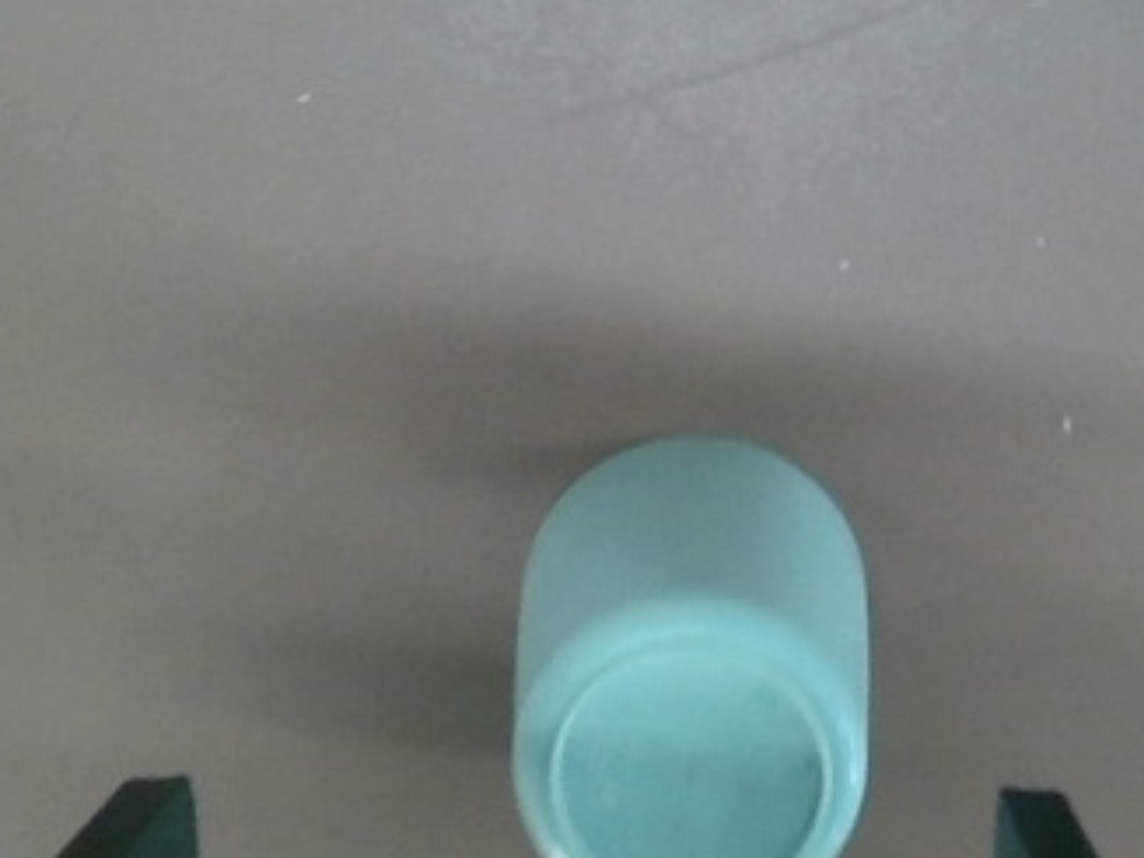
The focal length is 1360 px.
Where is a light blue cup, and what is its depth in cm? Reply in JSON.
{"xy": [694, 618], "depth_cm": 21.1}
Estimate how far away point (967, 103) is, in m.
0.281
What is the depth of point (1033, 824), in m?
0.137
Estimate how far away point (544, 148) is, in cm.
28.4
